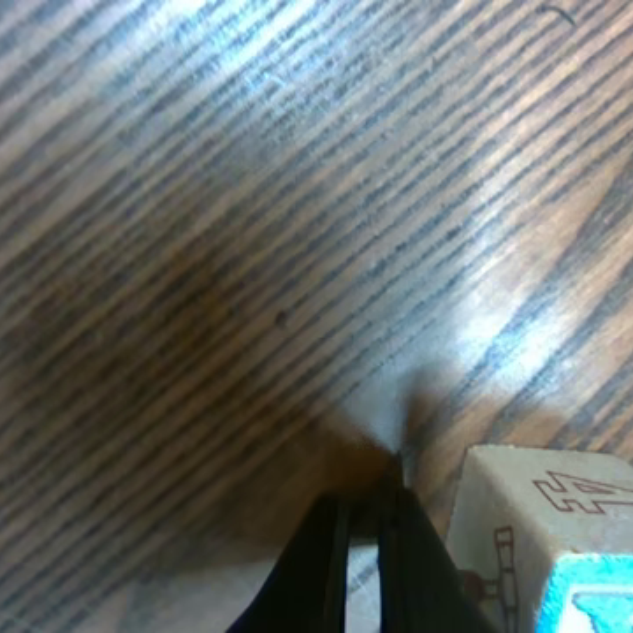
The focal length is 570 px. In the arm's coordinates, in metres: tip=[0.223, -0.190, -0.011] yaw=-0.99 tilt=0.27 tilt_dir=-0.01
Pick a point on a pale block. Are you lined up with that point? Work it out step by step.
Pale block: pixel (563, 519)
Going straight down, the gripper lands at: (346, 513)
Gap right in the picture ≈ 0.027 m
Gap up in the picture ≈ 0.011 m
Picture right, in the arm's axes = (cos(yaw), sin(yaw)) = (cos(-0.99), sin(-0.99)) = (0.549, -0.836)
Picture up, in the arm's axes = (-sin(yaw), cos(yaw)) = (0.836, 0.549)
Move = gap right * picture right + gap up * picture up = 0.027 * (0.549, -0.836) + 0.011 * (0.836, 0.549) = (0.024, -0.017) m
Goal = tip + move = (0.223, -0.190) + (0.024, -0.017) = (0.247, -0.207) m
Distance to move = sqrt(0.024^2 + (-0.017)^2) = 0.029 m
Lined up (within 0.02 m)? 0.029 >= 0.02, so no
